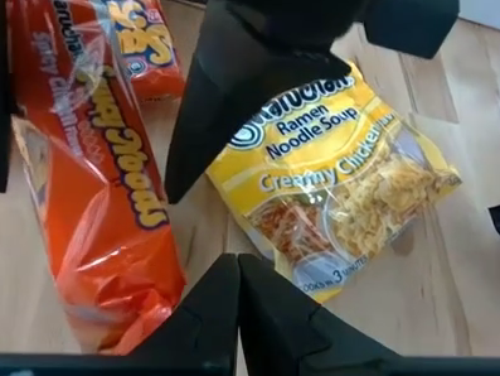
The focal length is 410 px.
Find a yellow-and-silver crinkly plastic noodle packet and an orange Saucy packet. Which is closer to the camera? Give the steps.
Yellow-and-silver crinkly plastic noodle packet: at (329, 172), depth: about 21.6 cm
Orange Saucy packet: at (91, 168), depth: about 10.5 cm
Compare the depths: 10.5 < 21.6
Closer to the camera: orange Saucy packet
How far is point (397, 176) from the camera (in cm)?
22.1
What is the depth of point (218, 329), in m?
0.065
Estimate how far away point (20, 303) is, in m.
0.184
